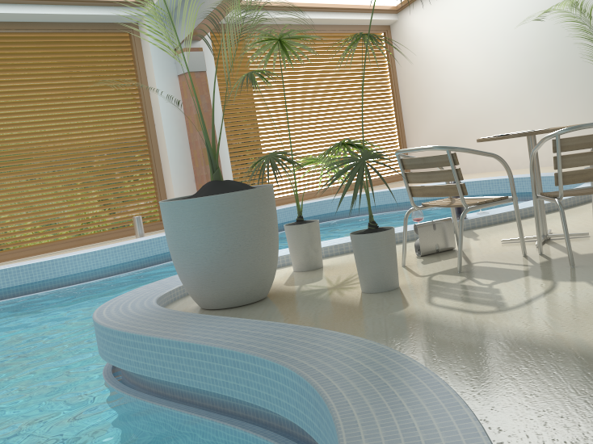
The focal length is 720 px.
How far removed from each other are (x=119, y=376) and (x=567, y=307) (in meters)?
2.38

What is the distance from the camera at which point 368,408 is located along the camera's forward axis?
1956 millimetres

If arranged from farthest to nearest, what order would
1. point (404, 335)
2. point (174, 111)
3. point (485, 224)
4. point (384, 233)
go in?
point (174, 111), point (485, 224), point (384, 233), point (404, 335)

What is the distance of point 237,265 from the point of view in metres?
3.91

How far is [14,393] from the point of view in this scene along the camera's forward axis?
397 cm

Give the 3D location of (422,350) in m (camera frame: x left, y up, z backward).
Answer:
(-0.47, -0.48, -2.67)

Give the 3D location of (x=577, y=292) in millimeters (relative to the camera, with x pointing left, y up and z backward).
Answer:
(-1256, -317, -3161)

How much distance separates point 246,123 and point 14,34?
3.79 metres

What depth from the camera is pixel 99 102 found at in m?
10.2

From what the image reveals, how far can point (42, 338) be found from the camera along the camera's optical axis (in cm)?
534

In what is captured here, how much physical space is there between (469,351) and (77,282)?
6.26 meters

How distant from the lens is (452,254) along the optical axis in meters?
4.65

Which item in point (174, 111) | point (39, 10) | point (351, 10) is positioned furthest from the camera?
point (351, 10)

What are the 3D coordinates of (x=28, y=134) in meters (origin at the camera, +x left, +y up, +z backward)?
(3.53, 1.16, -9.62)

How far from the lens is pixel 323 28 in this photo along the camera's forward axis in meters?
12.6

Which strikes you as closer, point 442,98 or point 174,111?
point 174,111

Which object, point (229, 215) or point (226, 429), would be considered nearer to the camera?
point (226, 429)

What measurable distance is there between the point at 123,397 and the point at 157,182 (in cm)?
718

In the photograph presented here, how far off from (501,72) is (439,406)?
10986mm

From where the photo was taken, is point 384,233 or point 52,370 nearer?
point 384,233

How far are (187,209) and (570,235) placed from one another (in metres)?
2.47

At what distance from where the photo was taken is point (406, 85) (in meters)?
13.6

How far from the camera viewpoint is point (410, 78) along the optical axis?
13524 millimetres
